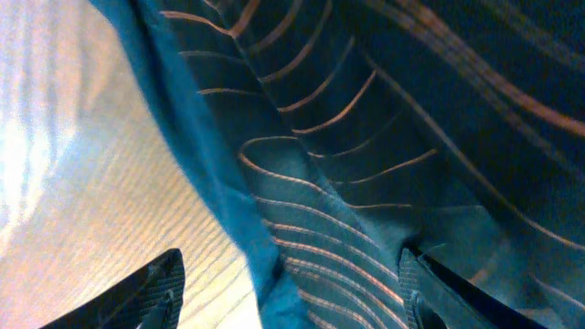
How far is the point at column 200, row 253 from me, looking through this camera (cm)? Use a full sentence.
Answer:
The camera depth at the point at column 200, row 253 is 19.4 centimeters.
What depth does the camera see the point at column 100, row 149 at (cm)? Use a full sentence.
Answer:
Relative to the camera, the point at column 100, row 149 sits at a depth of 18.8 centimeters.
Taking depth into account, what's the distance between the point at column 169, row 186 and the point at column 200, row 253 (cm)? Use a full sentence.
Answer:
Going straight from the point at column 169, row 186 to the point at column 200, row 253 covers 4.9 centimeters.
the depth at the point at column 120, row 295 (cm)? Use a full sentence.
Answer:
From the lens, the point at column 120, row 295 is about 6.4 centimeters away.
